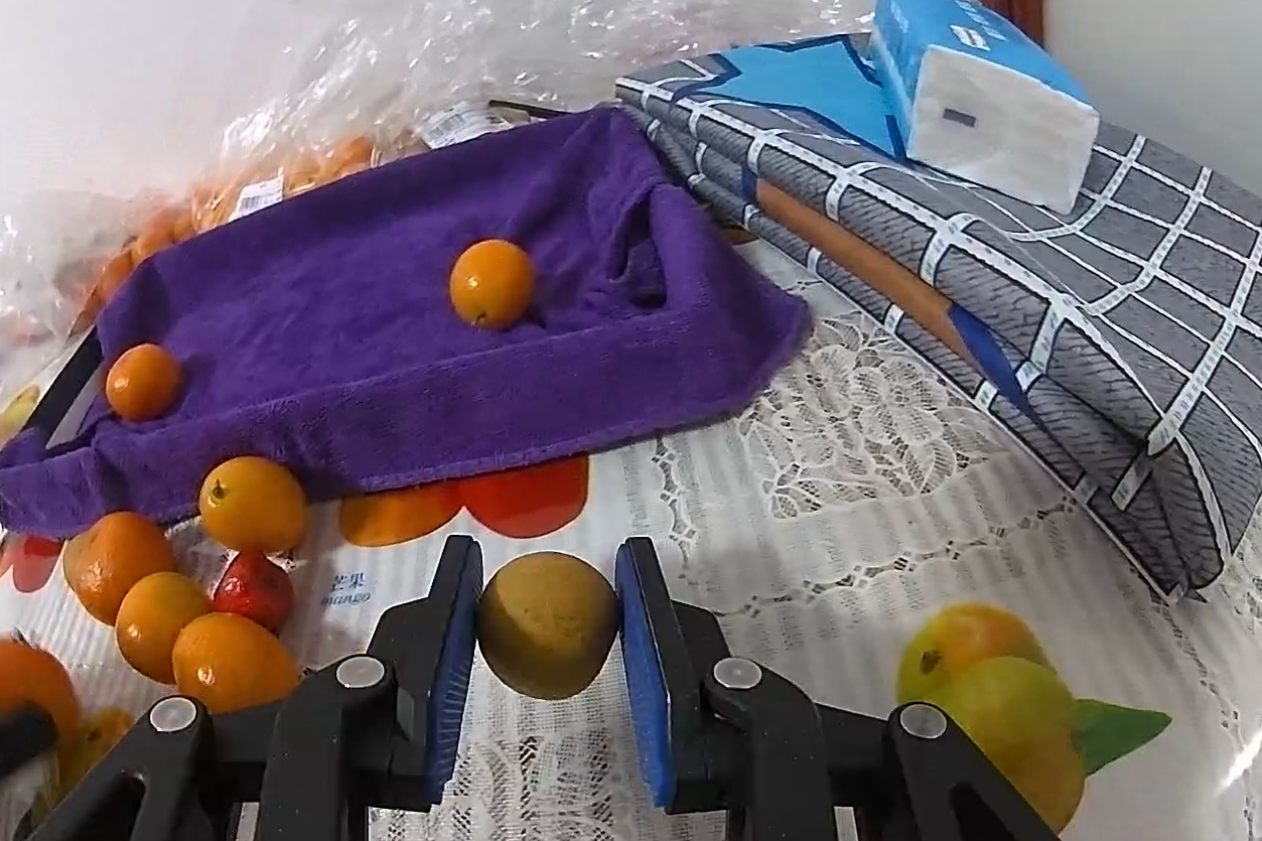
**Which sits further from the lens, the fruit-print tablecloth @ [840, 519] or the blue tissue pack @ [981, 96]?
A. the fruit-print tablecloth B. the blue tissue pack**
B

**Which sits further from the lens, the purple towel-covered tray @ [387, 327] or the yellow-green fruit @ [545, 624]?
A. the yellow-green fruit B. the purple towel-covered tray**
B

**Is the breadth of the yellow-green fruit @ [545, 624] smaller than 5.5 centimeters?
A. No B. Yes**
B

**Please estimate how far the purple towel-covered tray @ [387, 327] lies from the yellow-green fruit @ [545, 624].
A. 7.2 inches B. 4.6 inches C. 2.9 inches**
A

